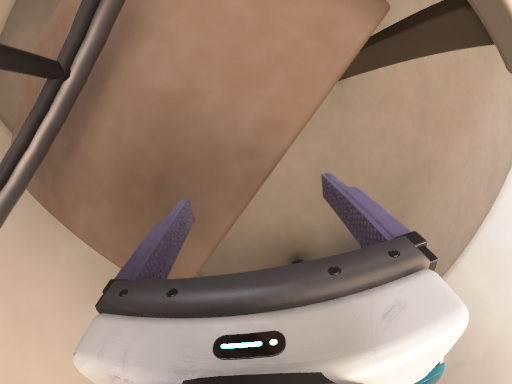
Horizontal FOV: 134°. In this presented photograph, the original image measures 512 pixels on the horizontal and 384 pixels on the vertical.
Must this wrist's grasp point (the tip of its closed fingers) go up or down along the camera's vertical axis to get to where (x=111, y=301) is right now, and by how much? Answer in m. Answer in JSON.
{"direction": "down", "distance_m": 0.038}

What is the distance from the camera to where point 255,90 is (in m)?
0.22

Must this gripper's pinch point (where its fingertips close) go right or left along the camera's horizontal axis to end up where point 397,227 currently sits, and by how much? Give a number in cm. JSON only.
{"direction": "right", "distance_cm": 7.3}

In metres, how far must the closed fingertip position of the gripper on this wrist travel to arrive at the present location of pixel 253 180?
0.05

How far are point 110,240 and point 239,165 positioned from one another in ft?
0.75

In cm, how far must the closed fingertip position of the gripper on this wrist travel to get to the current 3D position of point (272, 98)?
10.8

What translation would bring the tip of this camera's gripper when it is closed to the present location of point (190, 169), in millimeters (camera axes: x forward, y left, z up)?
(37, 76, 32)

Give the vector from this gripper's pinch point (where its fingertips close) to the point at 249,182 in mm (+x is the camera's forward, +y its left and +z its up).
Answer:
(44, 8, 17)

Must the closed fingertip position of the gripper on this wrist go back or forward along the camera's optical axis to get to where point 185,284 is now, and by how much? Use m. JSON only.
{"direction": "back", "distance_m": 0.133}

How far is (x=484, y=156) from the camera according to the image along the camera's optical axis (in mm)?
851

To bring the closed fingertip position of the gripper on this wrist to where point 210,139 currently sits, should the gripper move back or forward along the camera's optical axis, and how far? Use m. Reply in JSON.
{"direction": "forward", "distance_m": 0.026}

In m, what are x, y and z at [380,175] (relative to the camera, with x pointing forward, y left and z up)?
(0.883, -0.565, 0.075)

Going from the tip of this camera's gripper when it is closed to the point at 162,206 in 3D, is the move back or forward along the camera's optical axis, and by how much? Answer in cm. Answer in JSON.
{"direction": "forward", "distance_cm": 5.1}

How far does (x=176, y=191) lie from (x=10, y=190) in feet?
0.62

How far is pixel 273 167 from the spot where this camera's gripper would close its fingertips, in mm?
57

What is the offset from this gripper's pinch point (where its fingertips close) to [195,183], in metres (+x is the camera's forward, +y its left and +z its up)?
(0.043, 0.071, 0.016)

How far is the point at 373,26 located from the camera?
7.39 inches

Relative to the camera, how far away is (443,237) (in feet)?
3.39

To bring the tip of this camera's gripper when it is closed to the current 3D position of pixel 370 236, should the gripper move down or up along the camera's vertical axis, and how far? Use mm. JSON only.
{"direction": "down", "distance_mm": 19}

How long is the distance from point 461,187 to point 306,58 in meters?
1.40
